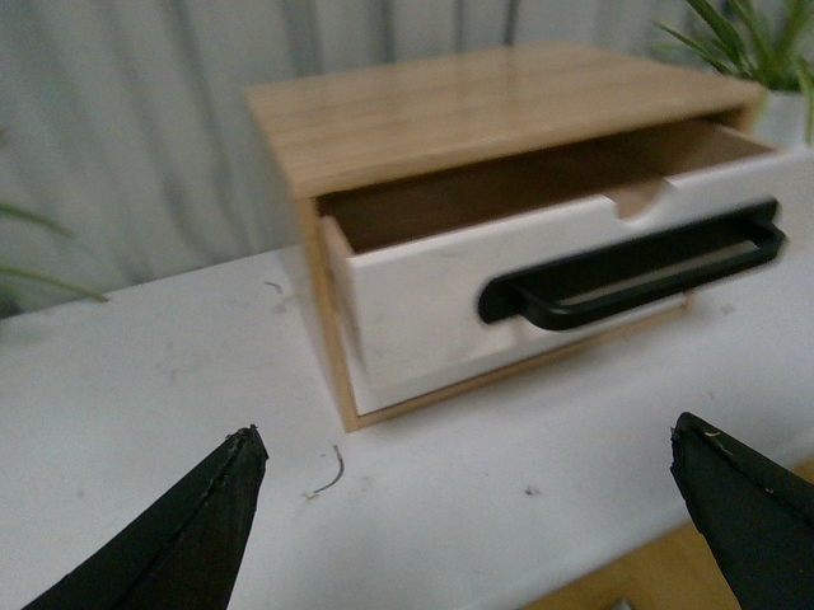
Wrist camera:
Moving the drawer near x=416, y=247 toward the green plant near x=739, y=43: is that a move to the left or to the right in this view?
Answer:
Right
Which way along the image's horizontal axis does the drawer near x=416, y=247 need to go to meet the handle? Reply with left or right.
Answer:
Right
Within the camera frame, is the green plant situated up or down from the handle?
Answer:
Up
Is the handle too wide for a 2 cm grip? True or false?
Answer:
True
